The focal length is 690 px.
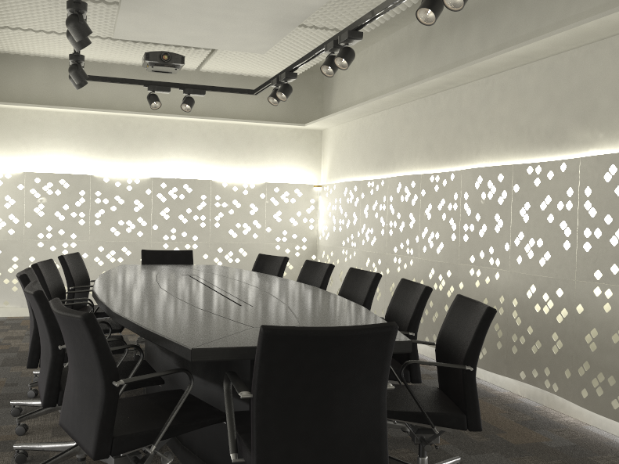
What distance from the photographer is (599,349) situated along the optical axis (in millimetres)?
3493

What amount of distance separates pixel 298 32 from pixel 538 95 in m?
2.10

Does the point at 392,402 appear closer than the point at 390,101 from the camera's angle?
Yes

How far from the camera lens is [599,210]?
11.5ft

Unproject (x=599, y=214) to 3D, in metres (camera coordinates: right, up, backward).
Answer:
(1.47, 0.09, -3.51)

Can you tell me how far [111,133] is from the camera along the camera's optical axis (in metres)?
7.03

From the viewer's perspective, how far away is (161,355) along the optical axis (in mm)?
3297

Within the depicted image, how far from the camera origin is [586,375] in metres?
3.57

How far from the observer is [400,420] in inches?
97.5

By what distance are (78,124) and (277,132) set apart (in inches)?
80.8

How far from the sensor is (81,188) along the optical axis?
6.82 metres

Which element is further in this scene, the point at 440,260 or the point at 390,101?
the point at 390,101

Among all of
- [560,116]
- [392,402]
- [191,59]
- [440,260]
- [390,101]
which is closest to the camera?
[392,402]

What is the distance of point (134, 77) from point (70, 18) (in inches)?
152

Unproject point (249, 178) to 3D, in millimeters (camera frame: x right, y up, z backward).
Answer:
(-650, 583, -7500)

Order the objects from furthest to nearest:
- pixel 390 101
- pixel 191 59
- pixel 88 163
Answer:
pixel 88 163 > pixel 191 59 > pixel 390 101

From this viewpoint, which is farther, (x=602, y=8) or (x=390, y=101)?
(x=390, y=101)

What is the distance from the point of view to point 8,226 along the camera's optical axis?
662 centimetres

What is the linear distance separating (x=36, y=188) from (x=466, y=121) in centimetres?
416

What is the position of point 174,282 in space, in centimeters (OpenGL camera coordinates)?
(-79, -29, -403)

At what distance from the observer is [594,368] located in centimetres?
351

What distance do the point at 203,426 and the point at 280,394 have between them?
1.44 feet

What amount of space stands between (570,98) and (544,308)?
1.20 metres
